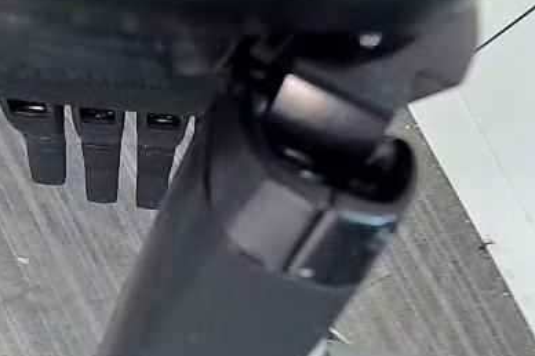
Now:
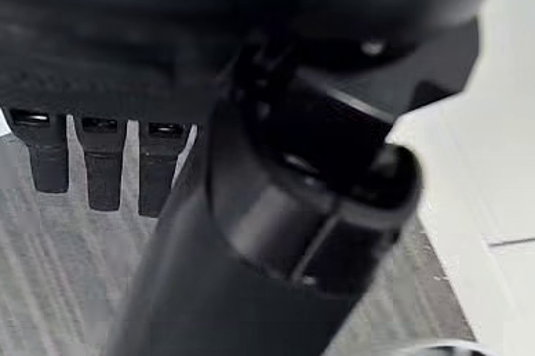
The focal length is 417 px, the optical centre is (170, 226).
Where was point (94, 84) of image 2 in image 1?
on the gripper
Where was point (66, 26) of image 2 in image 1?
on the gripper
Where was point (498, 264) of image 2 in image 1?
hidden
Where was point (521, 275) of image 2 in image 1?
[476, 90]
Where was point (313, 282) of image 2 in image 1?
on the gripper
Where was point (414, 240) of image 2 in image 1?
hidden
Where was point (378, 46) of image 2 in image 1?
on the gripper
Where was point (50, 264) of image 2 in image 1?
hidden
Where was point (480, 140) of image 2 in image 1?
out of view
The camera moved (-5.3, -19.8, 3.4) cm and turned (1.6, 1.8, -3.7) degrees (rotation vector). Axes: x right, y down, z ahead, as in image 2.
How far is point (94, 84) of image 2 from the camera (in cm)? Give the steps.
Match in image 1: it moves with the camera, so can't triangulate
Depth: about 6.3 cm
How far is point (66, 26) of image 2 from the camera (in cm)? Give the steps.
Match in image 1: it moves with the camera, so can't triangulate
Depth: about 5.1 cm
